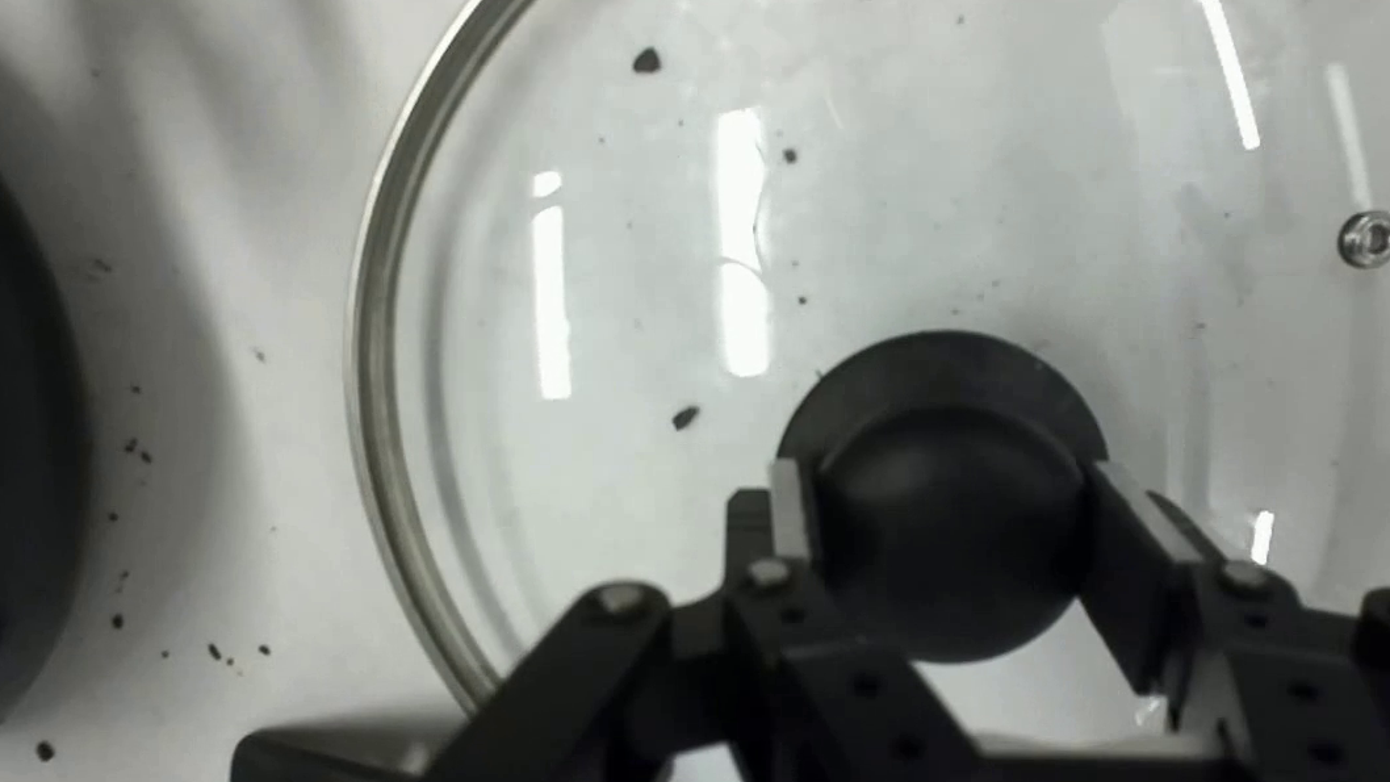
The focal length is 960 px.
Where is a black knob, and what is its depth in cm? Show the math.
Position in the image: (959, 569)
Edge pixels: (910, 336), (1003, 653)
Size in pixels = √((1003 - 910)² + (653 - 336)²) = 330 px
Real size ≈ 5.7 cm
Distance = focal length · real size / size in pixels = 960 · 5.7 / 330 = 16.6 cm
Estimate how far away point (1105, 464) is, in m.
0.164
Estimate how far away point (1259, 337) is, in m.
0.202
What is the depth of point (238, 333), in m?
0.242
